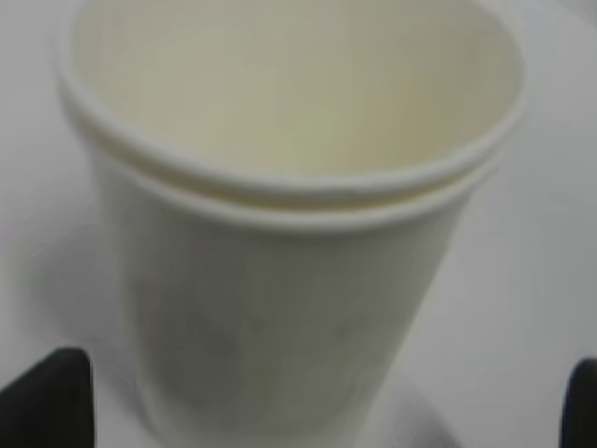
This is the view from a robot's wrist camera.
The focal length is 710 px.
Taking the surface at <368, 424> as the reference, the surface at <577, 339> is farther away by 2.4 cm.
Taking the surface at <481, 307> as the reference, the surface at <555, 204> is farther away by 3.5 cm.
Taking the surface at <177, 422> as the reference, the surface at <60, 236> is farther away by 4.7 cm.
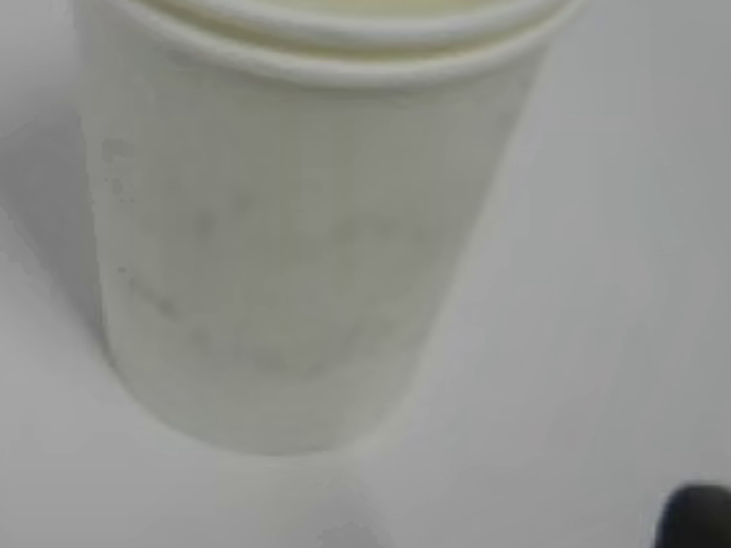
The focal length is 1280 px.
Taking the cup @ <315, 140> as the reference, the surface at <378, 402> is farther away by 5.3 cm.
Taking the surface at <205, 45> as the reference, the surface at <148, 284> is farther away by 4.0 cm.
Taking the surface at <307, 321> as the reference, the surface at <40, 331> is farther away by 3.7 cm.
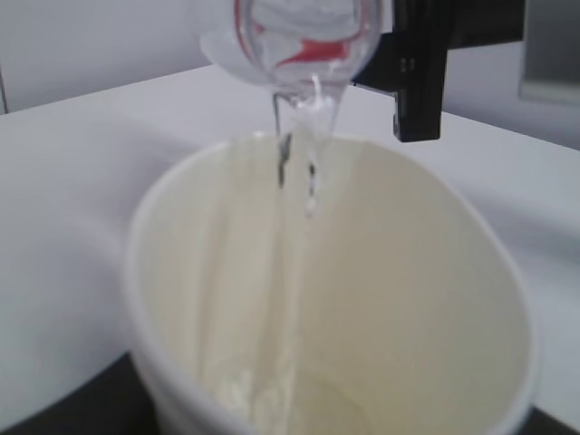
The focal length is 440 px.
Taking the surface at <4, 157> as the reference, the surface at <534, 140> is farther away by 22.7 cm.
Taking the surface at <113, 205> as the reference, the surface at <131, 133> is farther away by 9.7 cm.
